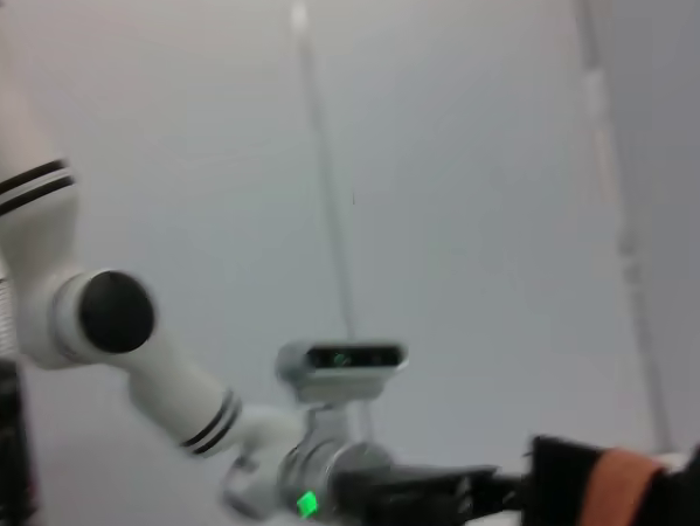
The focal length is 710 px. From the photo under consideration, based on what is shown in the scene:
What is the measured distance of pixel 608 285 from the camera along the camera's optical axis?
0.953 metres

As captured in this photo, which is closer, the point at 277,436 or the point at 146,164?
the point at 277,436

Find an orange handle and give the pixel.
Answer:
[622, 483]

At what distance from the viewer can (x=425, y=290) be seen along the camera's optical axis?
36.11 inches

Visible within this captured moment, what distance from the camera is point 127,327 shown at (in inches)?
21.07

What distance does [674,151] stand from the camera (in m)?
0.840

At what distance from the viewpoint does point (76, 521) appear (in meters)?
0.828

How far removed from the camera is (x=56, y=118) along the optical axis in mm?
857

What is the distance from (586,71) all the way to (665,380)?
1.395ft

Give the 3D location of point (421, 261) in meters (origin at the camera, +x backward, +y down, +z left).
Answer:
(-0.918, -0.002, -0.093)

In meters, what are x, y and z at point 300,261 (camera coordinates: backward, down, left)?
(-0.895, -0.002, 0.062)

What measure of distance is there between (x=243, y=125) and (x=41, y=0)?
0.907 feet

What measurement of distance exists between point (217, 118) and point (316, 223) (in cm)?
17.9

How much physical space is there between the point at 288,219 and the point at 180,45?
0.825 ft

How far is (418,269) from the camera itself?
91.7 cm

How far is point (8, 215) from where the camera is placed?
1.748 feet

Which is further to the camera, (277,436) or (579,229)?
(579,229)
